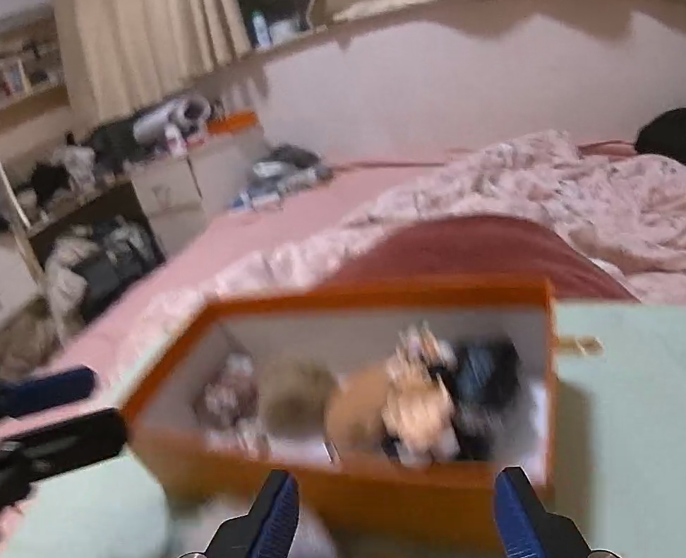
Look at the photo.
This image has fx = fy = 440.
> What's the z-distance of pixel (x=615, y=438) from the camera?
0.188 meters
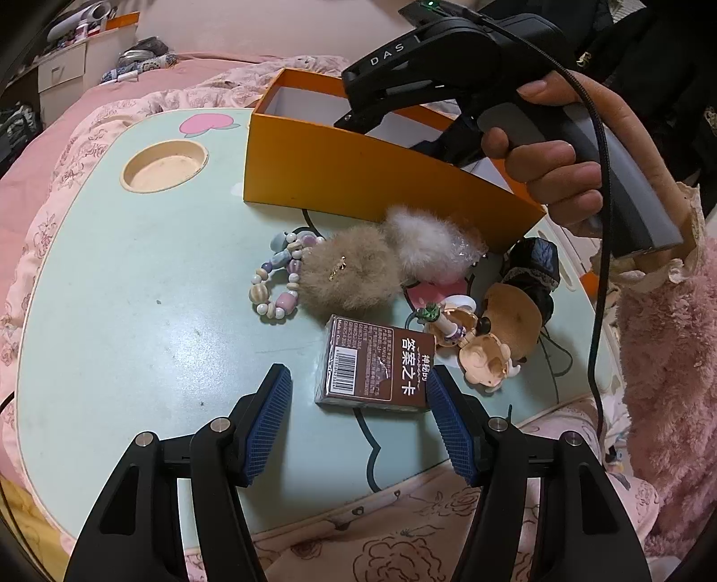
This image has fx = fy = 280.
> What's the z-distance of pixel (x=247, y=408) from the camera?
0.083 meters
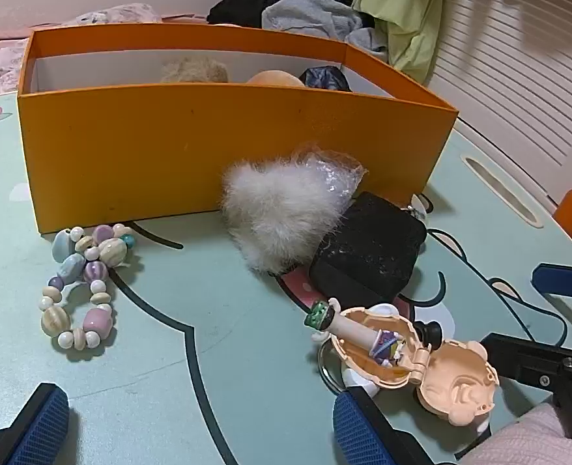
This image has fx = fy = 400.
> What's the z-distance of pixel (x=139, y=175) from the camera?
0.158 meters
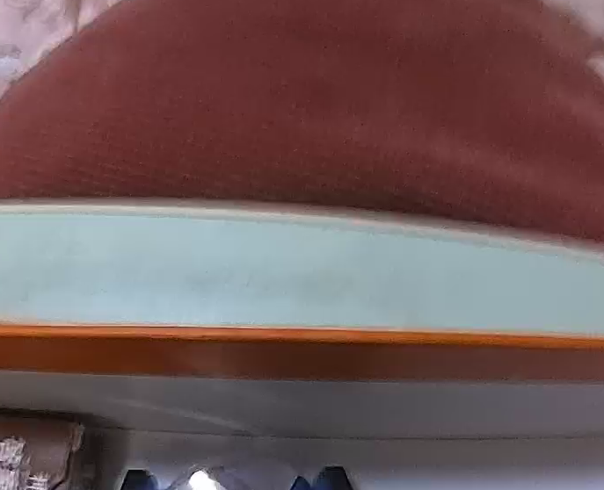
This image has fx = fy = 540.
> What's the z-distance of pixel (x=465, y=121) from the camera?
0.175 meters
